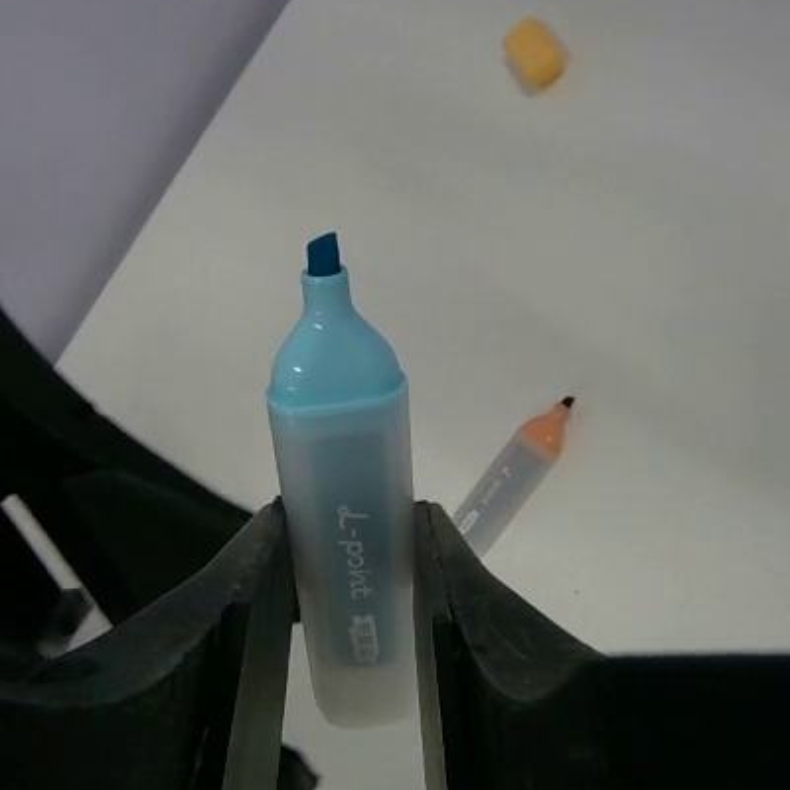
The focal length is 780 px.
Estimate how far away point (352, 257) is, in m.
0.484
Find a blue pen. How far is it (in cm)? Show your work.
Pixel: (336, 395)
Edge pixels: (281, 490), (411, 469)
Apparent size = sqrt((411 - 281)**2 + (490 - 469)**2) = 132 px
Real size ~ 2.3 cm
Distance from the camera = focal length * real size / apparent size = 780 * 2.3 / 132 = 13.6 cm
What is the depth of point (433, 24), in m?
0.505
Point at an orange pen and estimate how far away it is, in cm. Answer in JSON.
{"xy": [534, 445], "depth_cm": 36.4}
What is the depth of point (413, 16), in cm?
51.7
